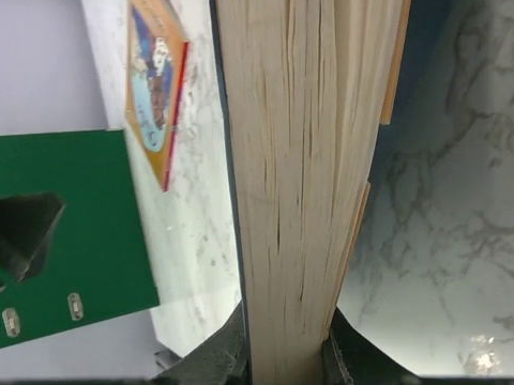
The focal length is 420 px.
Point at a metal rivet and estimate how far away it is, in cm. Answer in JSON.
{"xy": [11, 318], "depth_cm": 56.6}
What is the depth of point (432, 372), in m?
0.181
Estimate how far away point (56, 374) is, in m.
0.739
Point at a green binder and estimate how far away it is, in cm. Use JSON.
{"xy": [96, 277], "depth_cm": 62.0}
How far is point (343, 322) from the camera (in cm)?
11.2
